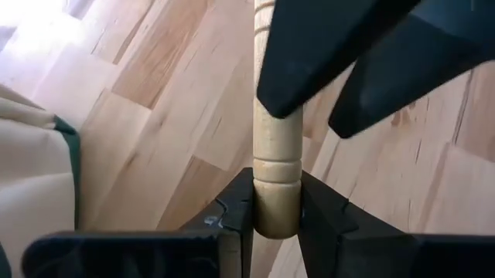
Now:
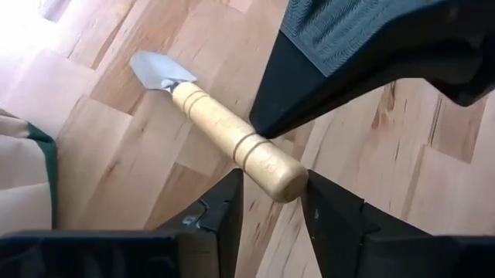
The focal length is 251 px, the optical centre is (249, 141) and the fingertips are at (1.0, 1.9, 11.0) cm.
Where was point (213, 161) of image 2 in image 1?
[230, 154]
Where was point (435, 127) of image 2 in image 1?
[460, 124]
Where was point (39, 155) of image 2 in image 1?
[64, 146]
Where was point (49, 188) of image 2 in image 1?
[73, 178]
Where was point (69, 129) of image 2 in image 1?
[92, 122]
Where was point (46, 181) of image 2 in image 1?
[70, 172]
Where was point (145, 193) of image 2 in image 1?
[162, 185]
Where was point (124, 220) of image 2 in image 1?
[143, 211]
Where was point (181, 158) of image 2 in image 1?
[198, 151]
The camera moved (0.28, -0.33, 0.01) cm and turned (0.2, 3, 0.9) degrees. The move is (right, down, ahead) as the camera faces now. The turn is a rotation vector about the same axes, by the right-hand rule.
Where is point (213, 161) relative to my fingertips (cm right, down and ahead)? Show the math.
Match in image 1: (230, 154)
Lens distortion: small
With the camera's turn undone = (230, 154) rotated by (-0.2, -3, -0.9) degrees = (217, 155)
Parallax in y = 155 - 161 = -6 px, too small to triangulate
Depth by eye ≈ 18.9 cm
Right of the camera = (x - centre x) × depth / focal length = (213 - 249) × 18.9 / 251 = -2.7 cm
Down from the camera = (y - centre y) × depth / focal length = (161 - 141) × 18.9 / 251 = 1.5 cm
From the fingertips = (right, down, depth) - fingertips = (-2.7, 1.5, 18.9) - (1.0, 1.9, 11.0) = (-3.7, -0.4, 7.9) cm
Would the fingertips close on that exact spot? no
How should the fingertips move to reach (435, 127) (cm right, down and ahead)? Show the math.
Match in image 1: (460, 124)
Lens distortion: small
With the camera's turn undone = (460, 124) rotated by (-0.2, -3, -0.9) degrees = (438, 122)
Parallax in y = 122 - 127 = -5 px, too small to triangulate
Depth by eye ≈ 20.8 cm
Right of the camera ≈ 15.6 cm
Down from the camera ≈ -1.2 cm
From the fingertips = (right, down, depth) - fingertips = (15.6, -1.2, 20.8) - (1.0, 1.9, 11.0) = (14.6, -3.1, 9.8) cm
Would the fingertips close on that exact spot? no
